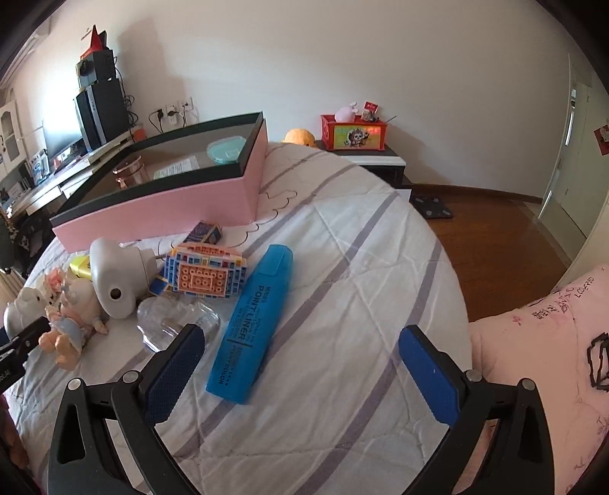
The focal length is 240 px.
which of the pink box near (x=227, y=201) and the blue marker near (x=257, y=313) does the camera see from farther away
pink box
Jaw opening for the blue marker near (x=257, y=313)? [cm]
2.5
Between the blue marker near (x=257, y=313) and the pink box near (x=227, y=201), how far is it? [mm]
106
